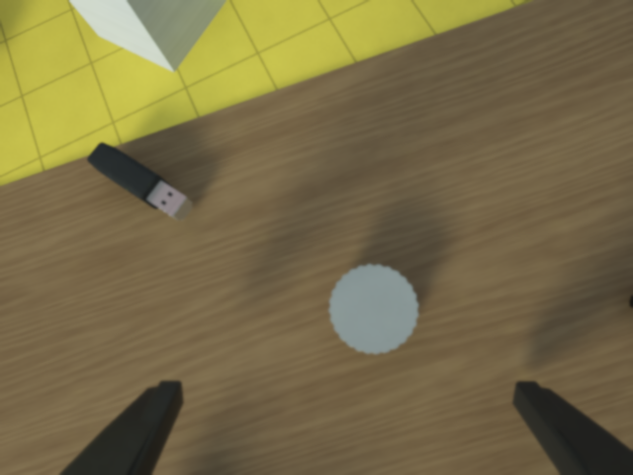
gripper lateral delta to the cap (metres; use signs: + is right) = 0.007
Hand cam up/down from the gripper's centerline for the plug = up
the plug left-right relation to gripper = left
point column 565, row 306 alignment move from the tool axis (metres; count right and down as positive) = 0.067, -0.017
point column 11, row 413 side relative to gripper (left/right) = left
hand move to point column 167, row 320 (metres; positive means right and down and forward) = -0.058, -0.007, 0.029
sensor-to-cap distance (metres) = 0.122
